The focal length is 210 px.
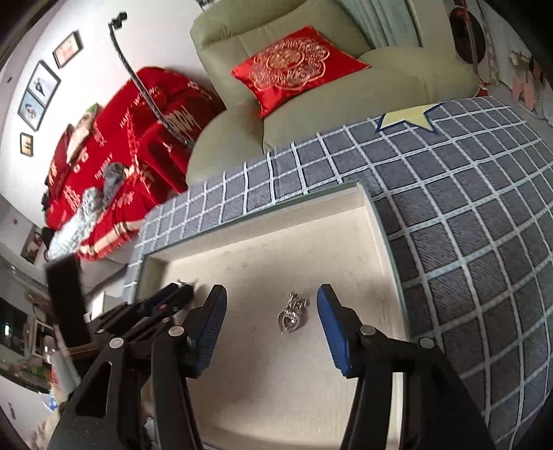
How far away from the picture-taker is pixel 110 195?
1084 millimetres

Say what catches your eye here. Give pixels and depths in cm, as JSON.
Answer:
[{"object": "tray floor", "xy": [276, 380], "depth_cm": 14.1}]

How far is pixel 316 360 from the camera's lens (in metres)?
0.137

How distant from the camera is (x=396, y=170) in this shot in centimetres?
18.4

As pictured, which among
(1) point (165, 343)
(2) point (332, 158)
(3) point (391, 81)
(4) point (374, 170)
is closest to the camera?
(1) point (165, 343)

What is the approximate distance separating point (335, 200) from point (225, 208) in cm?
15.9

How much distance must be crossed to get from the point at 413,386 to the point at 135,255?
43.2 centimetres

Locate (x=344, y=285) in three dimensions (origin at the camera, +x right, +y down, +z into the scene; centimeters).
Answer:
(5.8, 3.9, 15.7)

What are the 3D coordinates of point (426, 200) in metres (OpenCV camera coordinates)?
(0.142, -0.033, 0.154)

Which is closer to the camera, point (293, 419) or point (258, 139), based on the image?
point (293, 419)

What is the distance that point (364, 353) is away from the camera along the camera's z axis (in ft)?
0.216

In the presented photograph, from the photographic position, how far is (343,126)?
255 millimetres

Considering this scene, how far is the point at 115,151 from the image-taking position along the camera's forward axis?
113.8cm

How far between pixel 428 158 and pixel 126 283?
49.0 cm

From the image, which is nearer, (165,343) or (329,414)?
(165,343)

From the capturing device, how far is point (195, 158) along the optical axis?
0.576 m

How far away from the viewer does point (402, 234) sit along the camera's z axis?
154mm

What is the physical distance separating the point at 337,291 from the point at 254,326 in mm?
77
